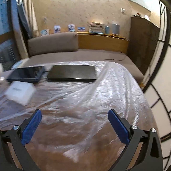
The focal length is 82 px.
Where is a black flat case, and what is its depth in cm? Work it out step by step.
Position in the image: (73, 74)
Edge pixels: (48, 72), (96, 74)
Apparent size = sqrt((96 - 48)^2 + (74 - 72)^2) = 48 px
Real size: about 13.7 cm
Distance from the camera = focal length * real size / apparent size = 82 * 13.7 / 48 = 23.4 cm
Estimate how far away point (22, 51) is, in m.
1.20
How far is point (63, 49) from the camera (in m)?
1.22
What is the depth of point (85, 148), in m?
0.10
